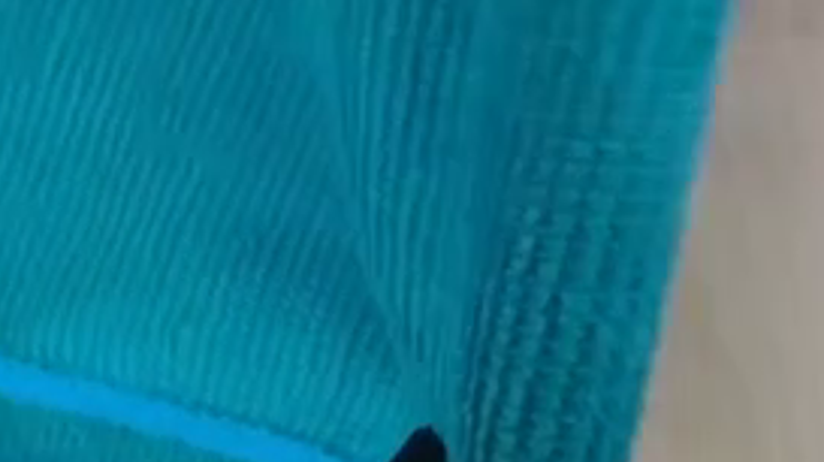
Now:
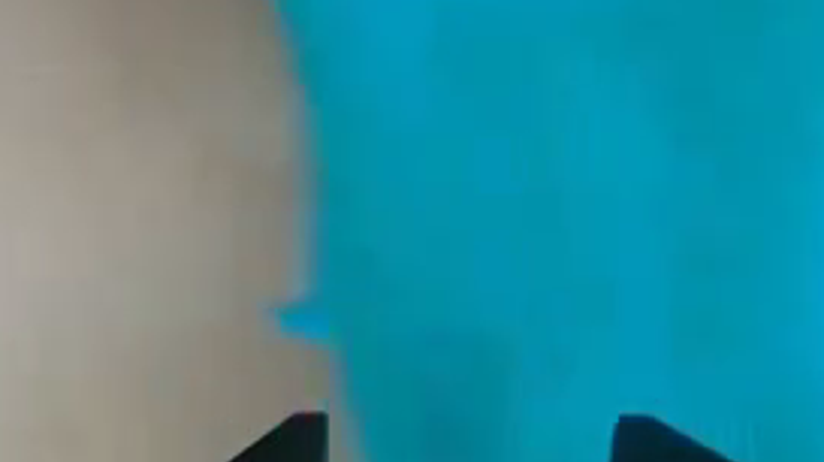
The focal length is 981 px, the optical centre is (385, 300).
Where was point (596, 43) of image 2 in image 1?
out of view
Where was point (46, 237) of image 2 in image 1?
out of view
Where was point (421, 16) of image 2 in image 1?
out of view
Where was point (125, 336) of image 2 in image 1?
out of view
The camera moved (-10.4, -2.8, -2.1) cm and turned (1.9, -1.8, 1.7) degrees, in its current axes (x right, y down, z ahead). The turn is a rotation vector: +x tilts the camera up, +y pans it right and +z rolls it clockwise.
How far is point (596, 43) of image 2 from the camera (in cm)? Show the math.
Match in image 1: out of view, so can't triangulate
Depth ≈ 14.5 cm
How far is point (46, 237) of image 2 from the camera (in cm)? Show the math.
Match in image 1: out of view, so can't triangulate
Depth ≈ 14.4 cm
